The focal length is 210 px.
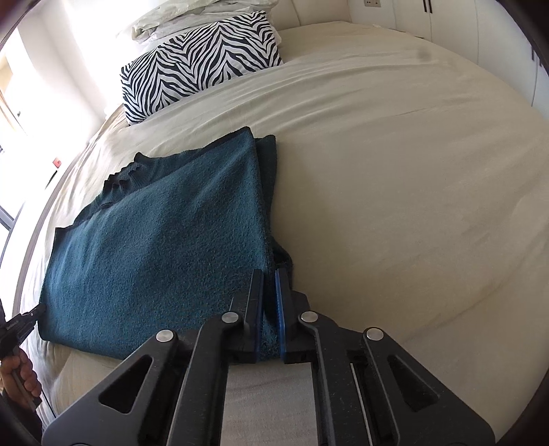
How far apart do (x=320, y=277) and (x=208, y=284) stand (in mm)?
87

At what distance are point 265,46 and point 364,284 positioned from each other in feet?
2.168

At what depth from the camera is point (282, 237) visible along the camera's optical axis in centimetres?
17.4

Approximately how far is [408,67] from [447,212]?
1.292ft

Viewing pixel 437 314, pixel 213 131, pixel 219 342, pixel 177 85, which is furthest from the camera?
pixel 177 85

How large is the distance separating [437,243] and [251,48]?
65.6cm

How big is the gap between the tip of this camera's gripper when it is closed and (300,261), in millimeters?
37

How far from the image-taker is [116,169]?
1.271 feet

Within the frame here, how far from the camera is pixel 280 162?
227 millimetres

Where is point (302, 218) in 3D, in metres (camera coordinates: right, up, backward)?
(0.028, 0.001, -0.179)

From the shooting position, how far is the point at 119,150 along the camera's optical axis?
0.466 meters

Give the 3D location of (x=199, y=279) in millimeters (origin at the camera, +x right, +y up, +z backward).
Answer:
(-58, -50, -166)

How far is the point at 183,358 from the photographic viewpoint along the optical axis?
0.199 feet

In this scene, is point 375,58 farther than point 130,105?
No

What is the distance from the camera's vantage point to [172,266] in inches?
7.14

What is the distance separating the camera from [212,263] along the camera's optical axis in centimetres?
16.9

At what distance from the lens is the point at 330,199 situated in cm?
18.1

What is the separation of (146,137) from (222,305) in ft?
1.566

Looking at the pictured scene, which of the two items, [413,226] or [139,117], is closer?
[413,226]

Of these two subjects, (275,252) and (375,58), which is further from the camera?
(375,58)

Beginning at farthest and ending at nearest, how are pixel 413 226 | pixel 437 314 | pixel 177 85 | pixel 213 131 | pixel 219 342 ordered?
1. pixel 177 85
2. pixel 213 131
3. pixel 413 226
4. pixel 437 314
5. pixel 219 342

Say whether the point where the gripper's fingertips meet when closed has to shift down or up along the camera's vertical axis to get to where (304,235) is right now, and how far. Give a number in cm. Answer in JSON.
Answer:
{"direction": "up", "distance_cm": 2.4}

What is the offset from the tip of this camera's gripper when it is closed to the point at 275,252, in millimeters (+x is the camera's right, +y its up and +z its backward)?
(4, 11, -36)

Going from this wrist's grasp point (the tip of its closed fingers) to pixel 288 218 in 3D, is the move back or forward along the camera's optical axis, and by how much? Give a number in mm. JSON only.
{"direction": "forward", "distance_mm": 54}

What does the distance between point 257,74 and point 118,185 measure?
43.9 centimetres

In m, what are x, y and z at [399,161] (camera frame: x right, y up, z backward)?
(0.134, 0.060, -0.182)

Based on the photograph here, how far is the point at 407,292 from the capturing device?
118 millimetres
